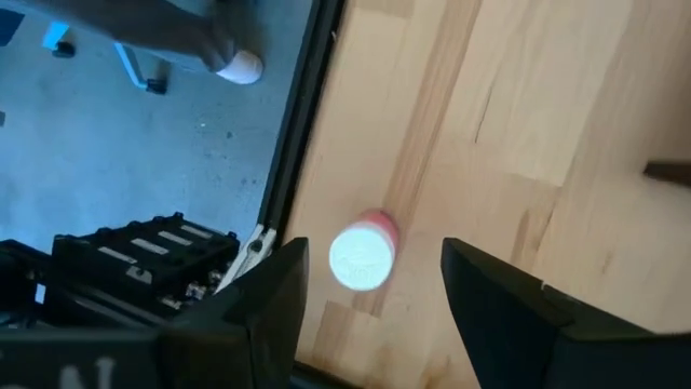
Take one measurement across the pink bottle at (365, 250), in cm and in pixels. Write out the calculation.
Real span ≈ 3.9 cm
Edges: (348, 227), (386, 279)
Span in the image = √((386 - 348)² + (279 - 227)²) = 64 px
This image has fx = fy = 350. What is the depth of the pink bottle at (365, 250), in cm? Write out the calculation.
Distance from the camera = focal length × real span / span in the image = 350 × 3.9 / 64 = 21.3 cm
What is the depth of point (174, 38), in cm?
96.2
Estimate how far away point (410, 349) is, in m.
0.29
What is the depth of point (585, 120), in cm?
24.5
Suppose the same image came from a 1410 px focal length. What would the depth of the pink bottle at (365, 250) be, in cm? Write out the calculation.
Distance from the camera = focal length × real span / span in the image = 1410 × 3.9 / 64 = 85.9 cm
